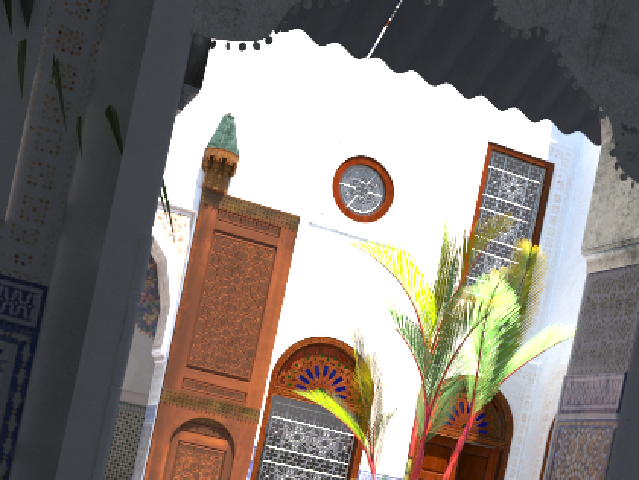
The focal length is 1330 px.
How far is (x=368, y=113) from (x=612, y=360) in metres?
5.26

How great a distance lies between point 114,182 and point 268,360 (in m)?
4.85

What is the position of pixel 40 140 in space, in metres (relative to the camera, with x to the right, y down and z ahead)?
(-0.56, -0.19, 2.84)

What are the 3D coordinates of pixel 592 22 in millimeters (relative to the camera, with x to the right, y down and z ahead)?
(585, -455, 2962)

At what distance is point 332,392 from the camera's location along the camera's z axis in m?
7.37

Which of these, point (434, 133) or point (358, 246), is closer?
point (358, 246)

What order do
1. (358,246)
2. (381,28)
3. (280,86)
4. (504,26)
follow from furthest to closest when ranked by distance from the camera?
(280,86) > (358,246) > (381,28) > (504,26)

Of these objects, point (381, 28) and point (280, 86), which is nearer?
point (381, 28)

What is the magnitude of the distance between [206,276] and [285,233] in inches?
20.8

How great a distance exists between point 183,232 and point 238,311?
52 cm

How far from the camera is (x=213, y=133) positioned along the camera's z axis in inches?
308

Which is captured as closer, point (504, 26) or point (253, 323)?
point (504, 26)

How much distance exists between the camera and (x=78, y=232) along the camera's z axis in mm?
2854

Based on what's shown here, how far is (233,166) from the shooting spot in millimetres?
7749

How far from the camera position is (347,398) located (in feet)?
25.9

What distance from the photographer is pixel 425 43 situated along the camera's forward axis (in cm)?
387

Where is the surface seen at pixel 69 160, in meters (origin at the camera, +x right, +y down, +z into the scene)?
(-0.50, -0.15, 2.86)

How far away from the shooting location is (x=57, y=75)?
286 centimetres

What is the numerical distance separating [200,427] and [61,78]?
15.9 feet

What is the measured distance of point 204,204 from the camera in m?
7.68

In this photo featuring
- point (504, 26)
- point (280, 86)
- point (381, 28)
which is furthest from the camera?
point (280, 86)

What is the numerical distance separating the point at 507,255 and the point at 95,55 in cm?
827

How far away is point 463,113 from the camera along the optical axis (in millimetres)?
8351
